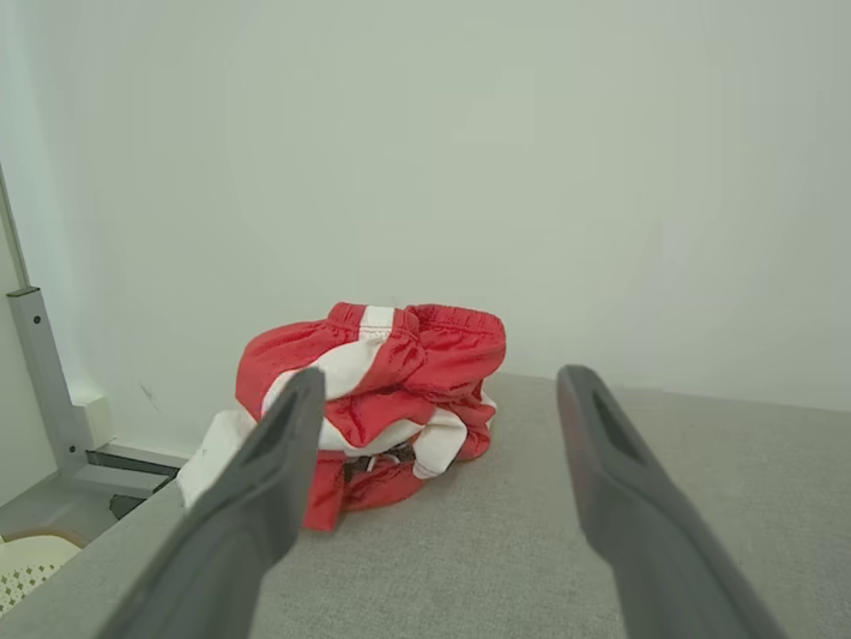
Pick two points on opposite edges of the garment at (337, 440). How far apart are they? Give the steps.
Physical size ≈ 14.0 cm
Opposite edges: (324, 529), (358, 306)
Apparent size = √((358 - 324)² + (529 - 306)²) = 226 px
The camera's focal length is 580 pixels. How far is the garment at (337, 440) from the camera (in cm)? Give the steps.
Distance = focal length × physical size / apparent size = 580 × 14.0 / 226 = 35.9 cm
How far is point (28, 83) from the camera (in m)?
0.85
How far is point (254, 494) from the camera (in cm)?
8.0
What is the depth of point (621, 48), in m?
0.60
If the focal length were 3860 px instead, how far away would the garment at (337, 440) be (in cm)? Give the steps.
Distance = focal length × physical size / apparent size = 3860 × 14.0 / 226 = 239.1 cm
